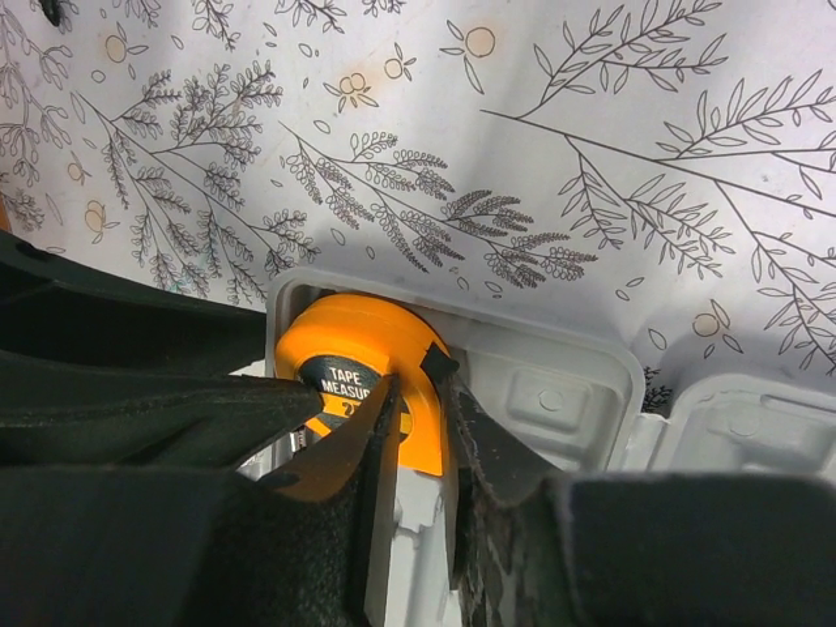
For alignment with the tape measure at <349, 340>, what lateral step should the arm take?
Answer: Left by 2.0 centimeters
Checking: how far is the tape measure at <349, 340> from my camera right now?
Answer: Around 14.6 centimeters
